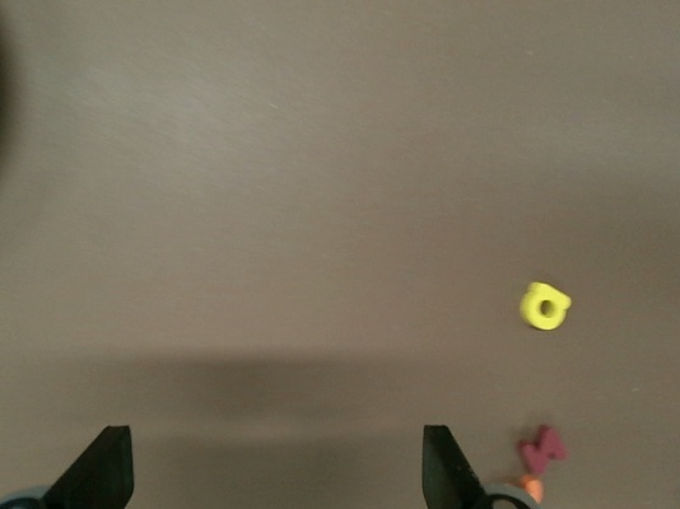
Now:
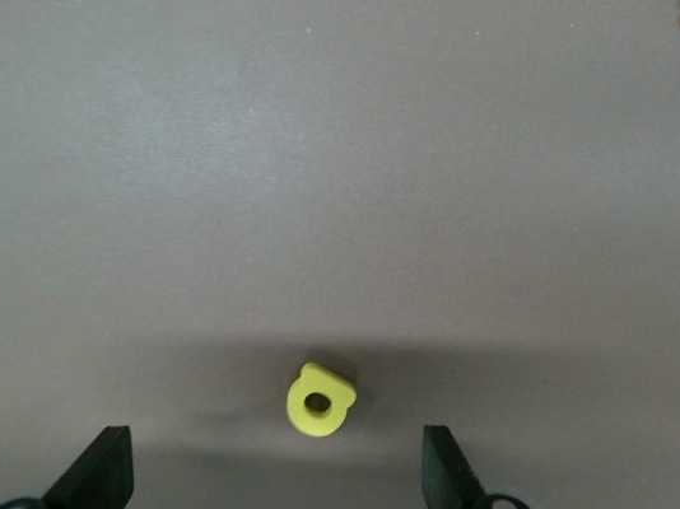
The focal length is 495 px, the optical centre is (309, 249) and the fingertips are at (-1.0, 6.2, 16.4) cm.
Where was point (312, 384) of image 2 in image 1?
[542, 294]
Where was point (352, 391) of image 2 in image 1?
[568, 298]
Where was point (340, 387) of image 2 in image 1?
[561, 295]
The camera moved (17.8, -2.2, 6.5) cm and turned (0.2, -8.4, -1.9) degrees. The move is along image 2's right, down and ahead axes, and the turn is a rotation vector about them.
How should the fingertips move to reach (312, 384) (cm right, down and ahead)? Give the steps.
Match in image 1: (542, 294)
Lens distortion: small
Without the rotation = (542, 294) rotated by (-0.2, 8.4, 1.9) degrees = (636, 309)
Parallax in x = 636 - 312 = 324 px
Pixels from centre = 636 - 309 = 327 px
Depth = (focal length * move right - pixels from centre * move ahead) / parallax = (495 * 17.8 - 327 * 6.5) / 324 = (8811 - 2125.5) / 324 = 6685.5 / 324 = 20.6 cm
Right of the camera = (x - centre x) * depth / focal length = (312 - 309) * 20.6 / 495 = 0.1 cm
Down from the camera = (y - centre y) * depth / focal length = (384 - 249) * 20.6 / 495 = 5.6 cm
From the fingertips = (right, down, depth) - fingertips = (0.1, 5.6, 20.6) - (-1.0, 6.2, 16.4) = (1.1, -0.6, 4.2) cm
Is that point where the fingertips would close? no
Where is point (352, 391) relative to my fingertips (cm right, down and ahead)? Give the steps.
Match in image 1: (568, 298)
Lens distortion: small
Without the rotation = (568, 298) rotated by (-0.2, 8.4, 1.9) degrees = (667, 315)
Parallax in x = 667 - 352 = 315 px
Pixels from centre = 667 - 309 = 358 px
Depth = (focal length * move right - pixels from centre * move ahead) / parallax = (495 * 17.8 - 358 * 6.5) / 315 = (8811 - 2327) / 315 = 6484 / 315 = 20.6 cm
Right of the camera = (x - centre x) * depth / focal length = (352 - 309) * 20.6 / 495 = 1.8 cm
Down from the camera = (y - centre y) * depth / focal length = (391 - 249) * 20.6 / 495 = 5.9 cm
From the fingertips = (right, down, depth) - fingertips = (1.8, 5.9, 20.6) - (-1.0, 6.2, 16.4) = (2.8, -0.3, 4.2) cm
Is that point where the fingertips would close? no
